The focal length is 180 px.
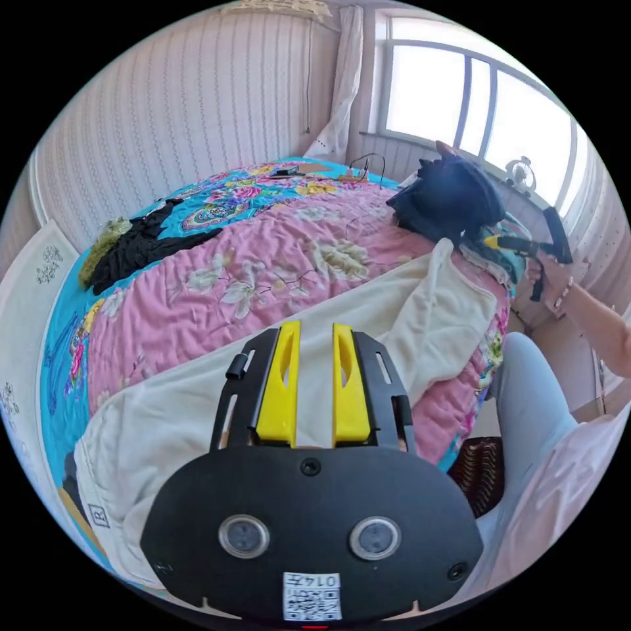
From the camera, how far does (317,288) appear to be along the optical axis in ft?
1.654

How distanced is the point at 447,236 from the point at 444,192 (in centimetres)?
19.9

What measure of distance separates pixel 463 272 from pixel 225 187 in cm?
159.2

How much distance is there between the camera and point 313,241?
611mm

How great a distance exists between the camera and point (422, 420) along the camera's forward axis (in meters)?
0.308

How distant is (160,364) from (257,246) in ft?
1.535

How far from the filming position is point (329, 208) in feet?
2.542

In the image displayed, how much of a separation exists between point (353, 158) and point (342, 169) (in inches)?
37.16

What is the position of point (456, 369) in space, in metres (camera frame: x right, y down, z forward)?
(0.320, 0.108, 0.351)

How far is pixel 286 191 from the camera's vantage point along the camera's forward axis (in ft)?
3.115

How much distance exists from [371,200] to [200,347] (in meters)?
1.075

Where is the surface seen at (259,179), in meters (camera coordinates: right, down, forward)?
(-0.455, -1.100, 1.132)

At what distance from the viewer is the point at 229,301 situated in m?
0.459

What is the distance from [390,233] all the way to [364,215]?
0.167 m

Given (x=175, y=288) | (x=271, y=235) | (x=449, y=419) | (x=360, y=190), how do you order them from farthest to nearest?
1. (x=360, y=190)
2. (x=271, y=235)
3. (x=175, y=288)
4. (x=449, y=419)

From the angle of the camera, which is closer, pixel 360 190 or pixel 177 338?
pixel 177 338

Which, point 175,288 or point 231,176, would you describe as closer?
point 175,288

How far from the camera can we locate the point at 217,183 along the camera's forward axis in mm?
1169

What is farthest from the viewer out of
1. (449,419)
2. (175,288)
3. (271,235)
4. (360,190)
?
(360,190)

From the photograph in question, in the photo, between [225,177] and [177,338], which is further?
[225,177]

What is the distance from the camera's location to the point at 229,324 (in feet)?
1.374

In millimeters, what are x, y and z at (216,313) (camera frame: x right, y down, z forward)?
(-261, -23, 433)

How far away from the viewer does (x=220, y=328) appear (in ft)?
1.348
